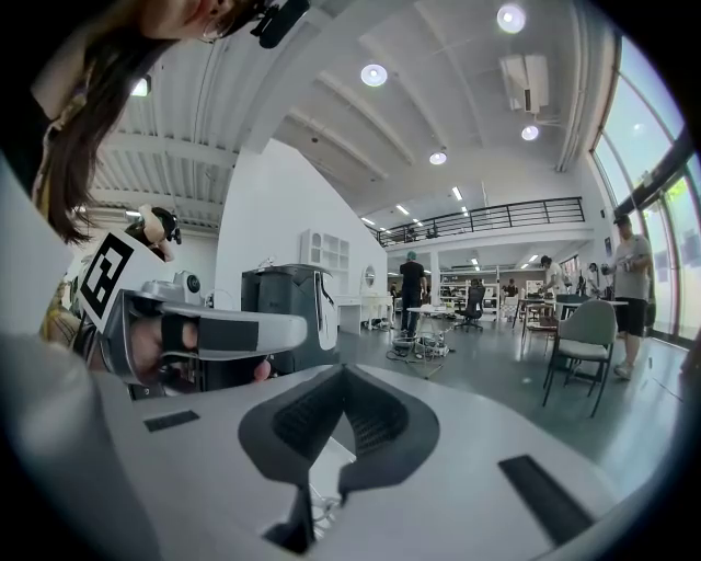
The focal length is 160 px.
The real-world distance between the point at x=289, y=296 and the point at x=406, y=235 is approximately 5.98 metres.
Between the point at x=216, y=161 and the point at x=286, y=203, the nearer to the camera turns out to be the point at x=216, y=161.
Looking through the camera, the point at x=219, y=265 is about 1.30 metres away.
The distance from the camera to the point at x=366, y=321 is 3.59 metres.
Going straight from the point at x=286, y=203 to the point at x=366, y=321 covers 2.83 metres.
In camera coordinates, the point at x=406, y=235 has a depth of 6.17 metres.
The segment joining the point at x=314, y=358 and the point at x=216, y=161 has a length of 2.51 metres.
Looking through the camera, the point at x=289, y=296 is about 1.28 metres away.
